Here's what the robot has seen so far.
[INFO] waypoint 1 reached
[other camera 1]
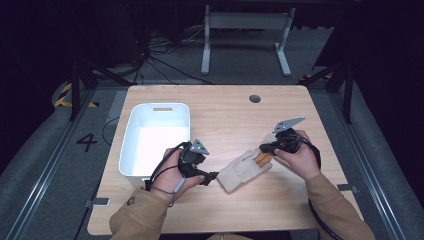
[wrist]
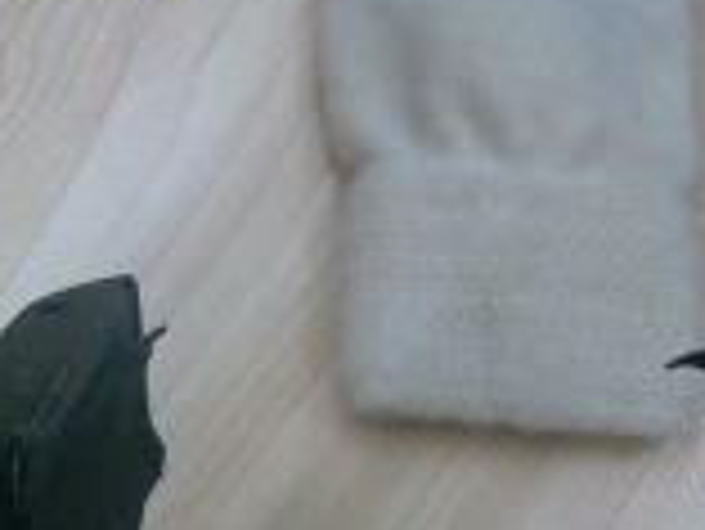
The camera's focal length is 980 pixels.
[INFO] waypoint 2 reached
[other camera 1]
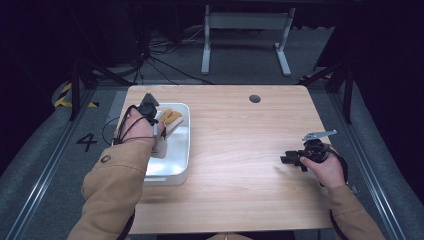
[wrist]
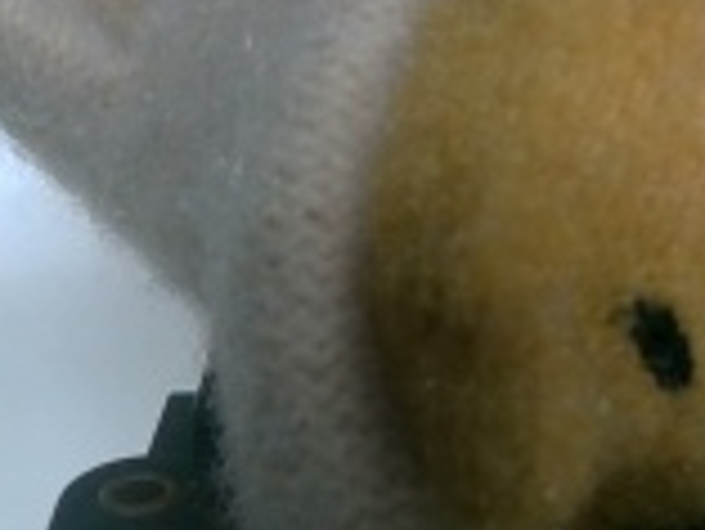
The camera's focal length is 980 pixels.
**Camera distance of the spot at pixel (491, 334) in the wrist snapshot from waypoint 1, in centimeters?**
18.8 centimeters

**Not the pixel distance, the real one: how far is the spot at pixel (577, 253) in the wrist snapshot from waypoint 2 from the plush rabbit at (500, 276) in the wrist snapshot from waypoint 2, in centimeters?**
0.5 centimeters

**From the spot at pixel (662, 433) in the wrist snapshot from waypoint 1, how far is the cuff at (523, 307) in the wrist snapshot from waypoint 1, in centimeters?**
4.0 centimeters

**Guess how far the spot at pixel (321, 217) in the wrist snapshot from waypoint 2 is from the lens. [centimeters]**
6.8 centimeters

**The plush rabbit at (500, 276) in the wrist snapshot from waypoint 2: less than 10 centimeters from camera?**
yes

